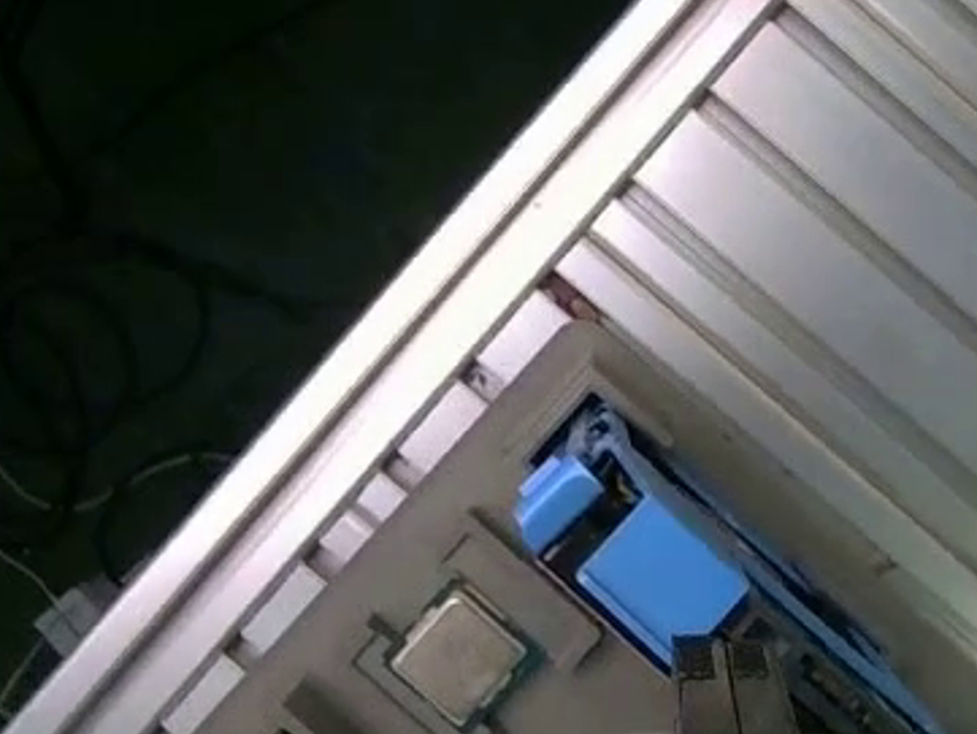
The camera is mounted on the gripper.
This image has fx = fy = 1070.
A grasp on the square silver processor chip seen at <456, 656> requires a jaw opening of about 1.4in.
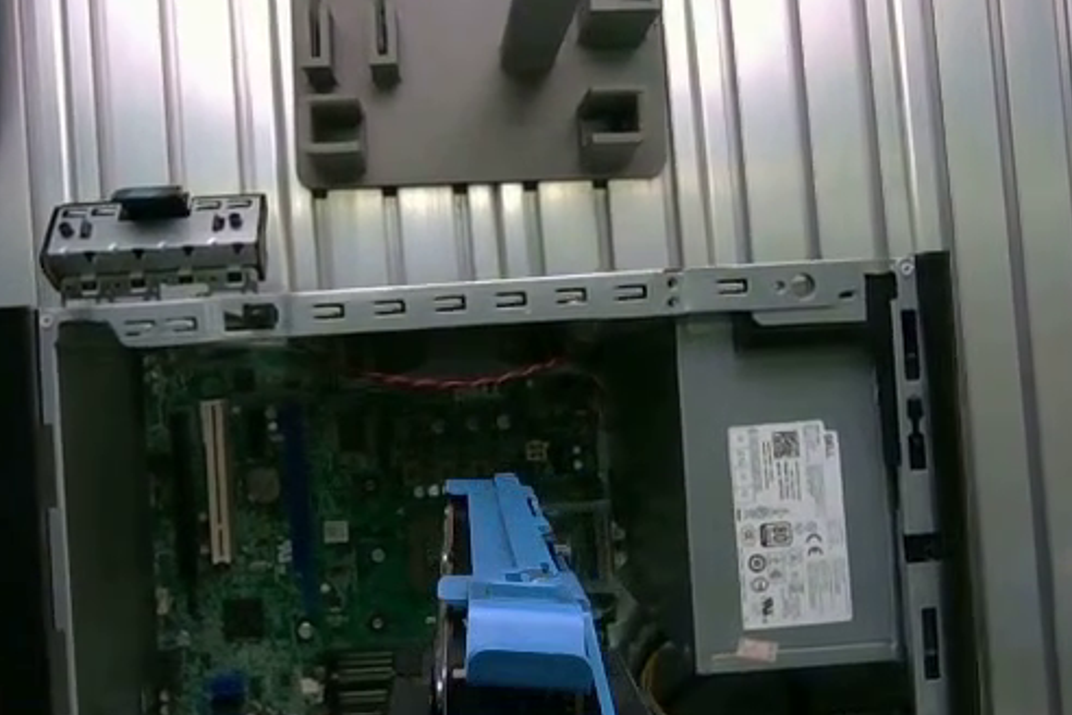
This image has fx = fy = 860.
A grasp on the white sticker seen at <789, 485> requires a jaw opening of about 1.7in.
